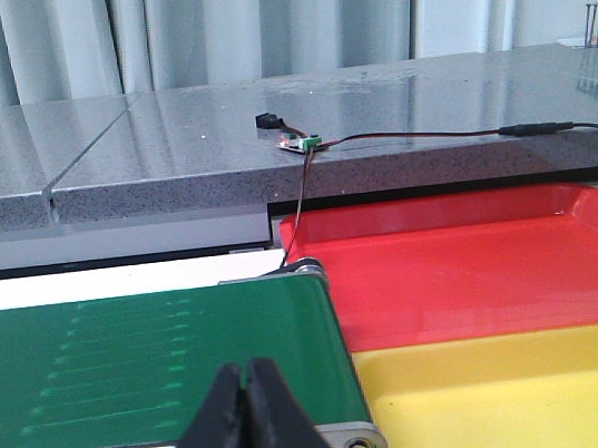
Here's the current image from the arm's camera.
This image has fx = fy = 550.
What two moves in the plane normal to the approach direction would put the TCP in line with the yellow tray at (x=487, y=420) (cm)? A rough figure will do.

right 15 and down 15

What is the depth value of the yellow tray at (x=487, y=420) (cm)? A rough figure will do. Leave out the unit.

34

